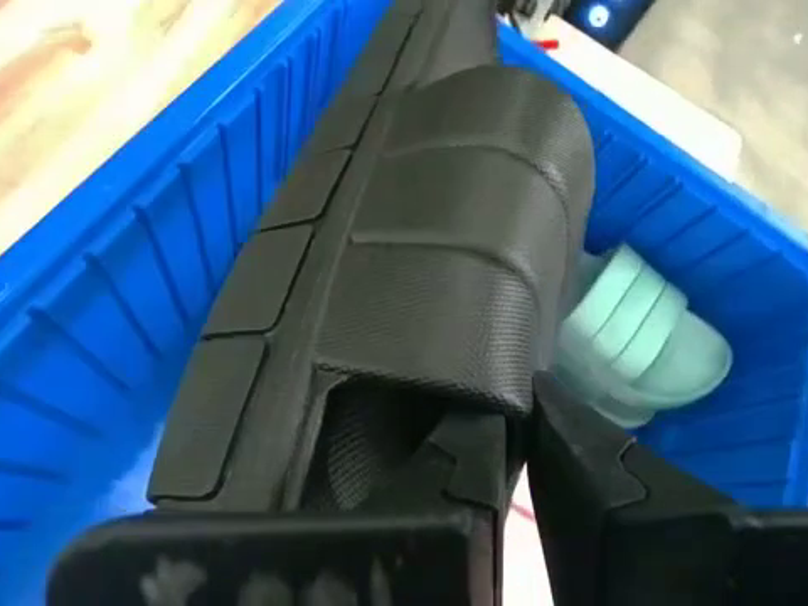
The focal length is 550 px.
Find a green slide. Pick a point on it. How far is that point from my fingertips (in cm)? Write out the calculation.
Where the fingertips would meet: at (526, 392), depth ≈ 10.9 cm
Green slide: at (632, 337), depth ≈ 42.5 cm
Forward = object depth - fingertip depth = 42.5 - 10.9 = 31.6 cm
Right of the fingertips ≈ 11.3 cm
Down from the fingertips ≈ 1.1 cm
Straight-line distance = sqrt(forward^2 + right^2 + down^2) = sqrt(31.6^2 + 11.3^2 + 1.1^2) = 33.6 cm
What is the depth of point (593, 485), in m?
0.063
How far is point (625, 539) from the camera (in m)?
0.053
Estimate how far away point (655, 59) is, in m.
2.166
